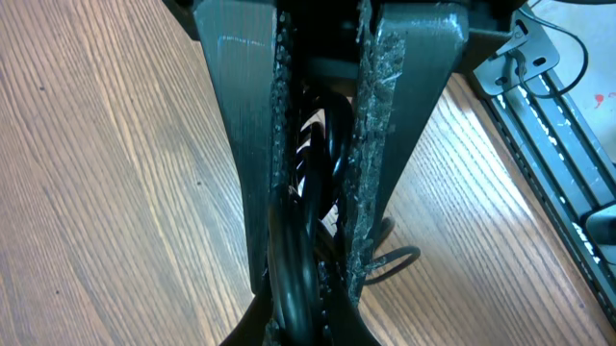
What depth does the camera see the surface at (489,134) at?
0.31 m.
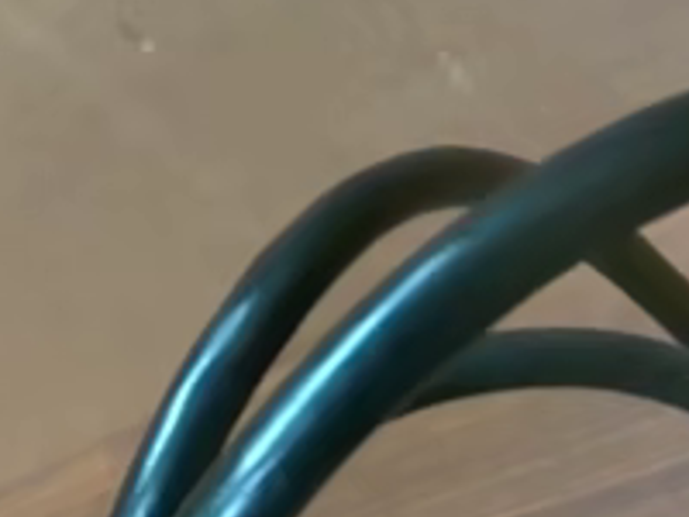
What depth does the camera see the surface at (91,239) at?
0.65 m.
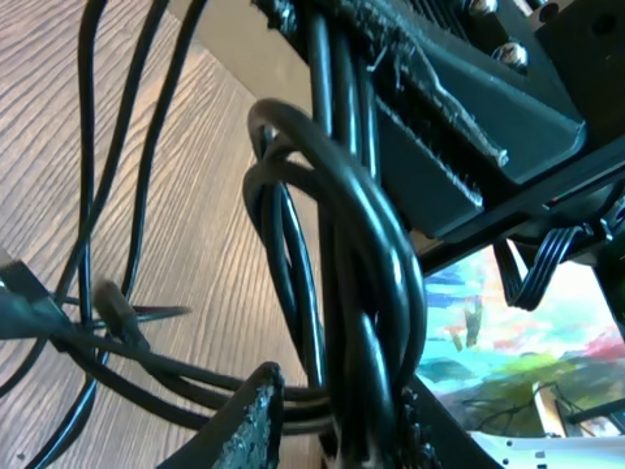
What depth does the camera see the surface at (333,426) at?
0.09 m.
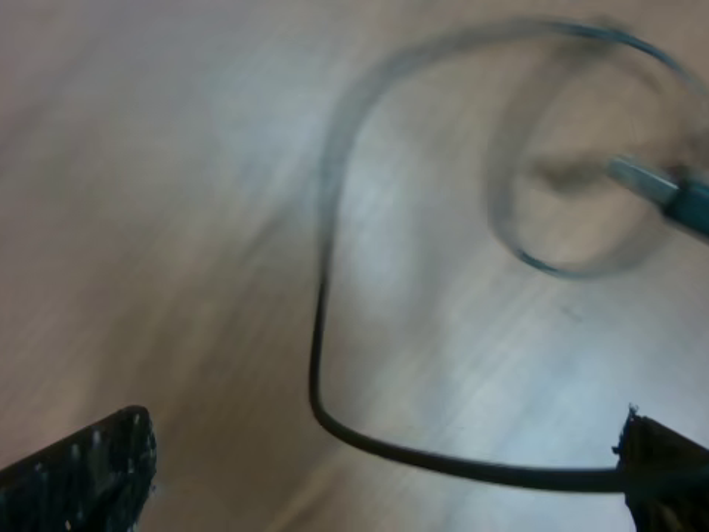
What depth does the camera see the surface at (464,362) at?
0.25 m.
